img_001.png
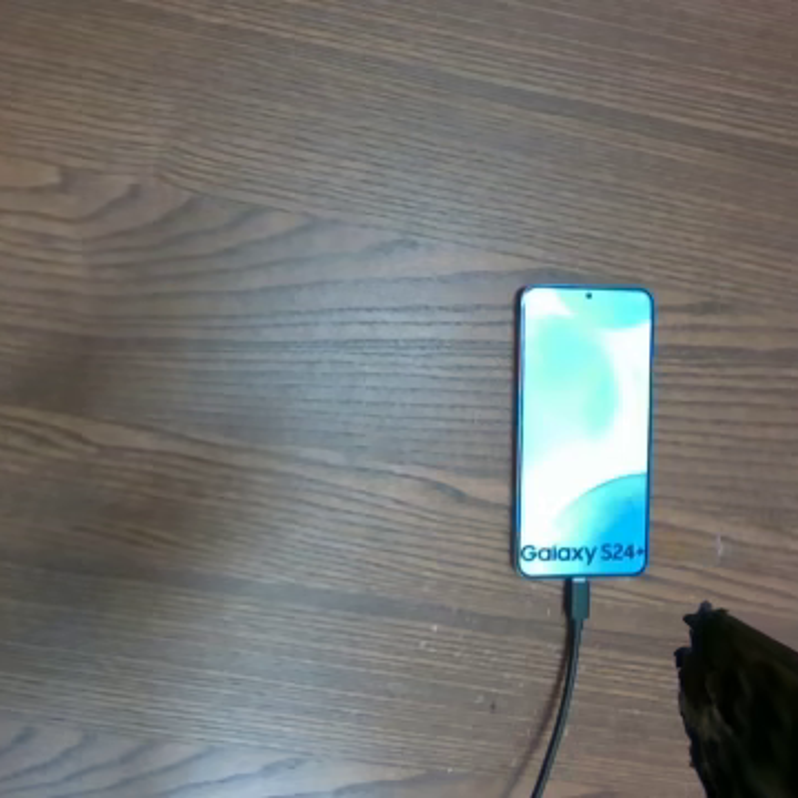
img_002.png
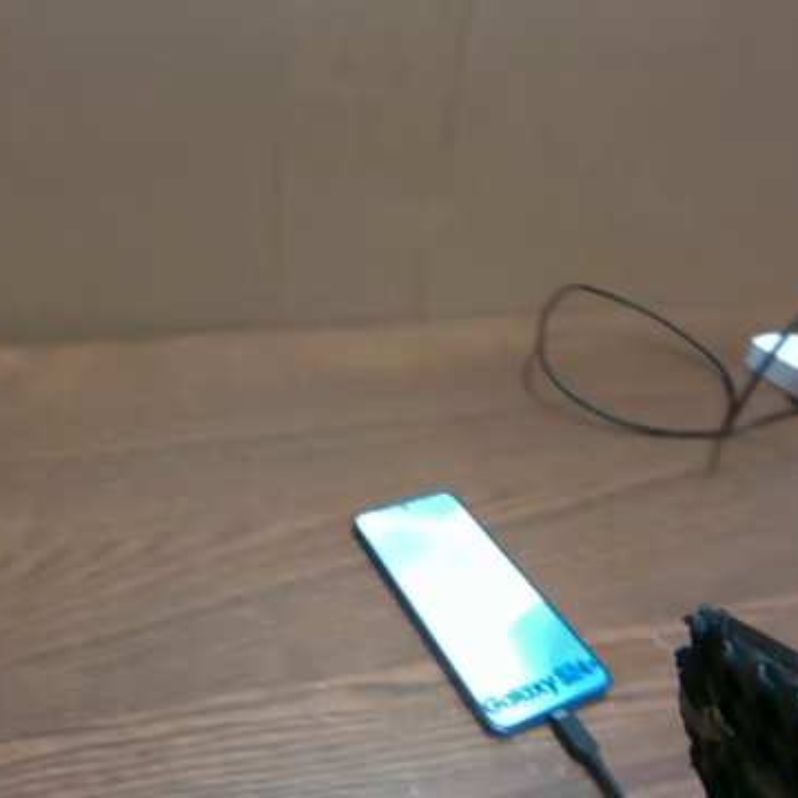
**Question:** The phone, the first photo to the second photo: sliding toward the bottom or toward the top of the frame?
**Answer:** toward the bottom

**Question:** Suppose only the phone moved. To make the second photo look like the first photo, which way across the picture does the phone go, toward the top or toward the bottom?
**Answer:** toward the top

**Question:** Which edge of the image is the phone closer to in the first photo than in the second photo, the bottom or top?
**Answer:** top

